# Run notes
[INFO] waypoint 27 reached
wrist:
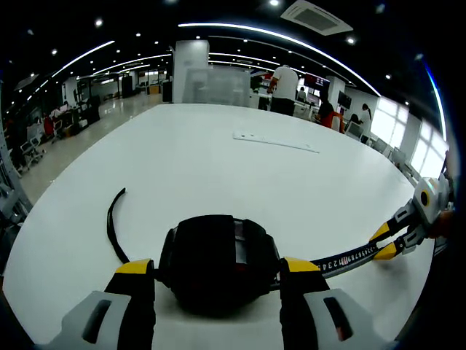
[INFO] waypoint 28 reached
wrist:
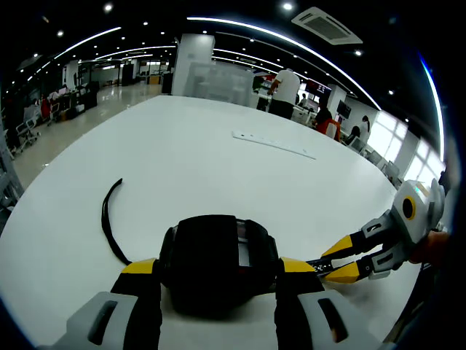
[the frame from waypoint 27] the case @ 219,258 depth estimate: 2.7 inches
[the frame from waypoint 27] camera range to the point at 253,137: 17.2 inches
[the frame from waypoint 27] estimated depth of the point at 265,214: 8.2 inches
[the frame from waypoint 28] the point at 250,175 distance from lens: 11.2 inches
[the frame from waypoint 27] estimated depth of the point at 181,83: 163.3 inches
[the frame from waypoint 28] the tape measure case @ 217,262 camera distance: 2.7 inches
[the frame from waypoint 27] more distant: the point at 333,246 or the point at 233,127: the point at 233,127
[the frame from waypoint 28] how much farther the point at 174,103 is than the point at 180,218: 17.4 inches
